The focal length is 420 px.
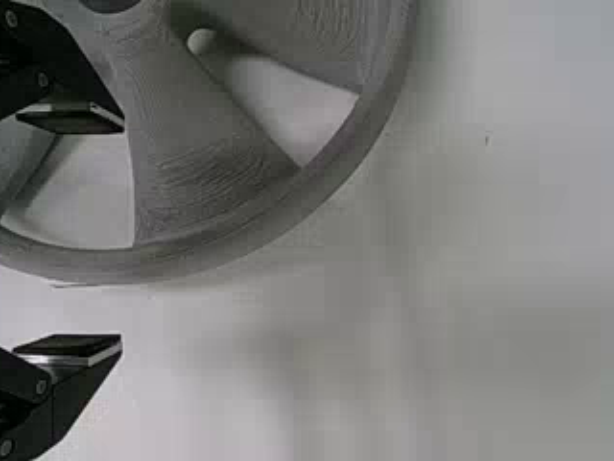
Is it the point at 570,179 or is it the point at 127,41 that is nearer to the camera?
the point at 127,41

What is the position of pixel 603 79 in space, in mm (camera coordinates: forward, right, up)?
(217, 155, 79)

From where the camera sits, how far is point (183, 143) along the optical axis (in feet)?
0.663

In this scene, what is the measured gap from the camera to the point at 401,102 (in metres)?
0.223

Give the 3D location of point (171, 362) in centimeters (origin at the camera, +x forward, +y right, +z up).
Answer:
(21.4, -7.1, -6.9)

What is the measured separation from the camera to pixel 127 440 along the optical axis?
8.31 inches

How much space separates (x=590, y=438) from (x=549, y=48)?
7.82 inches

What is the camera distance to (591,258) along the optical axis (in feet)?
0.677

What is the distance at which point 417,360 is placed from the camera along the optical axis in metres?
0.206

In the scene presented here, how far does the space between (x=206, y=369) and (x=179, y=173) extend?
0.101m

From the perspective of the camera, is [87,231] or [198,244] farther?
[87,231]

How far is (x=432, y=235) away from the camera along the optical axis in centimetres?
21.3

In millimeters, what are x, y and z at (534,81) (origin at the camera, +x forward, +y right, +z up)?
(220, 120, 79)

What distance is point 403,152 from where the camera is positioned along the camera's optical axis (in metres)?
0.220

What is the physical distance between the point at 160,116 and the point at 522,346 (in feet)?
0.689

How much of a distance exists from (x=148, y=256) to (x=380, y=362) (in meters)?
0.123

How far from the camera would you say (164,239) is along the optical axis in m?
0.193

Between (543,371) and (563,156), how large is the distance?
0.358 ft

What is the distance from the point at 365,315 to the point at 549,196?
0.112 m

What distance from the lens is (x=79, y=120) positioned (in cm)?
13.0
